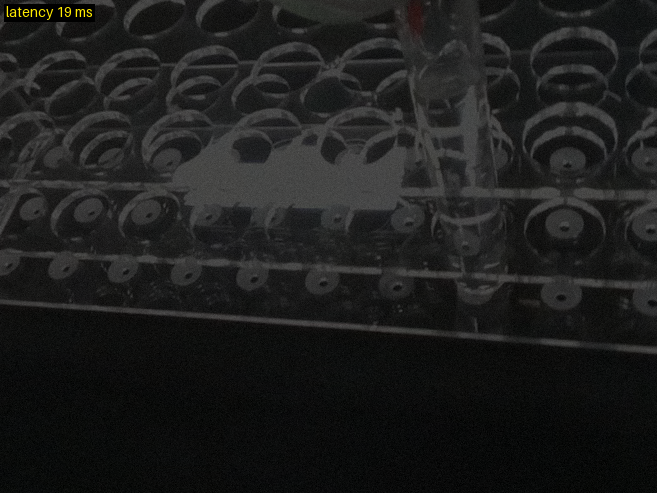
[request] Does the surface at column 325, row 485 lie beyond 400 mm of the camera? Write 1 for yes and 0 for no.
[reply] 0
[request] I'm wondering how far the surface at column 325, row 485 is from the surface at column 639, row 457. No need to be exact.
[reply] Around 81 mm.
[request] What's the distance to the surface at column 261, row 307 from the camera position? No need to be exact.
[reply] Around 248 mm.
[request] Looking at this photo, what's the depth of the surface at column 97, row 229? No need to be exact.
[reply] Around 247 mm.
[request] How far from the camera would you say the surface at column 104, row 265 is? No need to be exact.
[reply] Around 270 mm.
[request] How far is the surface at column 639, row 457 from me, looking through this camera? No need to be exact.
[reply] Around 200 mm.
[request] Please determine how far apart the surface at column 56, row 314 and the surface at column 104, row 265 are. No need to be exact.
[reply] Around 23 mm.
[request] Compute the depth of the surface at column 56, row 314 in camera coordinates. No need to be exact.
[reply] Around 264 mm.
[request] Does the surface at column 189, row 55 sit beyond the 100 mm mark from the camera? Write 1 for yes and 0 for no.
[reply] 1
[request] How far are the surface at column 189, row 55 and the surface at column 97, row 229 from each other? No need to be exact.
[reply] Around 65 mm.
